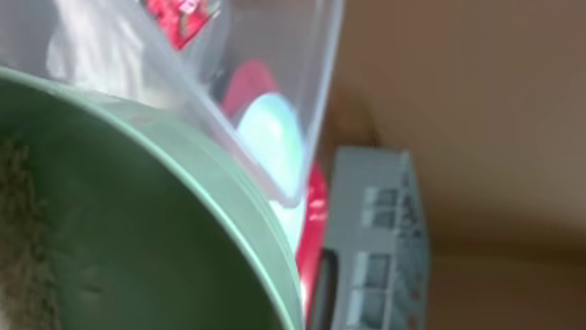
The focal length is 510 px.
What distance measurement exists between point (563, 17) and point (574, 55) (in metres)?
0.060

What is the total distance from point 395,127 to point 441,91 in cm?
11.4

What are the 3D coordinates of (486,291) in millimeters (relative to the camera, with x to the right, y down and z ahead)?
(410, 269, 1055)

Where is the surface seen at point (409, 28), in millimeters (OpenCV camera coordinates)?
(139, -162, 605)

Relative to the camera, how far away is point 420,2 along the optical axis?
0.567 meters

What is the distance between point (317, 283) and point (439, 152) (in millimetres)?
303

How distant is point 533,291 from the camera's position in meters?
1.018

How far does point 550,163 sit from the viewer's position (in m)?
0.761

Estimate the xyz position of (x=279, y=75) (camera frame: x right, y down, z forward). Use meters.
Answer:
(-0.009, -0.060, 0.346)

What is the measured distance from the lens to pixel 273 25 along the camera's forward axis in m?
0.369

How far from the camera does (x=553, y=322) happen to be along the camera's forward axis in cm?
97.9

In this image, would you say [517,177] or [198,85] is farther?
[517,177]

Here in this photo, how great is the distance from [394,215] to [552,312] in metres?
0.536

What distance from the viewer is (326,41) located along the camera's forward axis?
1.136 feet

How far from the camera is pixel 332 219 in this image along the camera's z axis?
70.4 cm

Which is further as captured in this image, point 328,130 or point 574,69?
point 328,130

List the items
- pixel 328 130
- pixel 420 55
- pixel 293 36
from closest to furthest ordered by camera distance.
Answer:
pixel 293 36
pixel 420 55
pixel 328 130

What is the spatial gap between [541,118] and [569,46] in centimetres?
13.5

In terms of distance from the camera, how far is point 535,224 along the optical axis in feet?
3.078

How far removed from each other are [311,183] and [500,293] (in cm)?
63.8

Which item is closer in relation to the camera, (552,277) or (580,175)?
(580,175)

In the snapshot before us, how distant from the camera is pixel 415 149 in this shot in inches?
32.23

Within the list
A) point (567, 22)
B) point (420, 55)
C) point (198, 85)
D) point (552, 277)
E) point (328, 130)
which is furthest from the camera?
point (552, 277)
